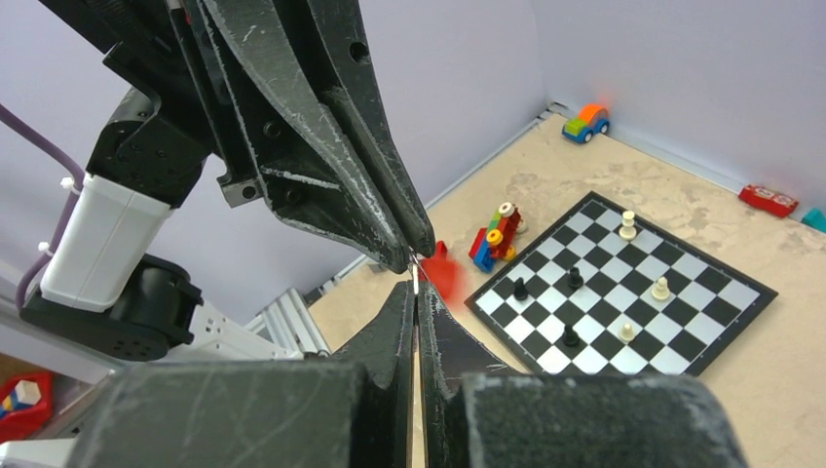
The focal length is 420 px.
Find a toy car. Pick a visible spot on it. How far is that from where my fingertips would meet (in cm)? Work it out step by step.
Where the fingertips would meet: at (415, 314), depth: about 14.8 cm
Toy car: at (589, 122), depth: about 86.0 cm
Forward = object depth - fingertip depth = 86.0 - 14.8 = 71.2 cm
Right of the fingertips: about 34.6 cm
Down from the fingertips: about -26.6 cm
Straight-line distance = sqrt(forward^2 + right^2 + down^2) = sqrt(71.2^2 + 34.6^2 + (-26.6)^2) = 83.5 cm
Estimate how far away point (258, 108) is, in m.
0.165
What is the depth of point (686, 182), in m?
0.742
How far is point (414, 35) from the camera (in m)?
0.761
